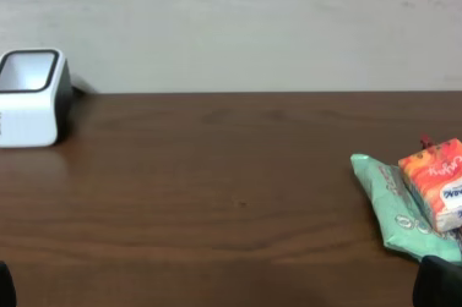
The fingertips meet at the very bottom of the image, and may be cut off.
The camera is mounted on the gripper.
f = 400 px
Lining my fingers up with the pale green packet takes a sideways move of 6 inches right.
For the fingers to line up with the orange pack located at 458,191, the hand should shift 8 inches right.
Depth-wise, along the approach, the pale green packet lies in front of the fingers by 7 inches.
